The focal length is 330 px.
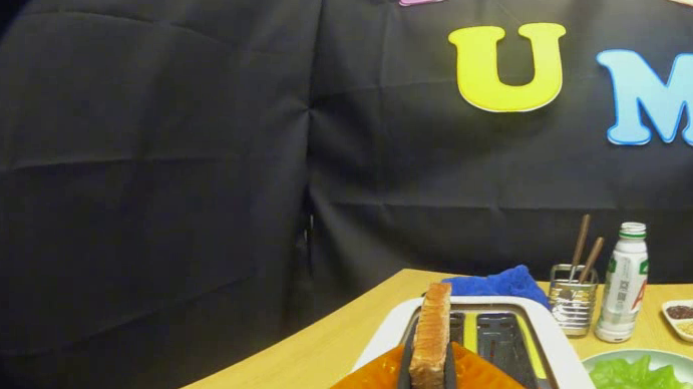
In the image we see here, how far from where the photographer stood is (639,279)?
28.8cm

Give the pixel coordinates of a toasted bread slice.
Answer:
(432,335)

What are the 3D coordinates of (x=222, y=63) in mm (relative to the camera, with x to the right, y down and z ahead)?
(-352, -390, 764)

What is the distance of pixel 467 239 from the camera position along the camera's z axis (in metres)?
0.783

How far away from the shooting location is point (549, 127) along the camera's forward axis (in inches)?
26.11

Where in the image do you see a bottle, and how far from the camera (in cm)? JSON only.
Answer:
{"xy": [623, 295], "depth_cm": 29.9}

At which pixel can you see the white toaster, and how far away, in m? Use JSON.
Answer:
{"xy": [562, 380], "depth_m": 0.104}

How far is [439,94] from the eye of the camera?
0.809 metres

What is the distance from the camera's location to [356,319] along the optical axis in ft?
1.712

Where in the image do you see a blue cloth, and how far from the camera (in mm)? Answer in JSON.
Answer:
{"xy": [501, 285], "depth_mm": 459}

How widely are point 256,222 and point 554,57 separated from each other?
93.4 cm

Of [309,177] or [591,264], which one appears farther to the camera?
[309,177]

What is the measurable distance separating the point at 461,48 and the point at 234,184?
0.730 m

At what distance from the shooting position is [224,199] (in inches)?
32.07

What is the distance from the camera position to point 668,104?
1.555 feet

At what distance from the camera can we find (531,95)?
0.682 meters

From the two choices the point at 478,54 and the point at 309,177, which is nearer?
the point at 478,54

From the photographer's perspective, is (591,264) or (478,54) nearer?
(591,264)

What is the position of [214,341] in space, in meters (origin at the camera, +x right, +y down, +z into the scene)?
(-0.387, 0.428, 0.755)

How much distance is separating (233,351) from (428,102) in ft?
3.120

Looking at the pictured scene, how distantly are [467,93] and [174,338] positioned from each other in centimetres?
102.7
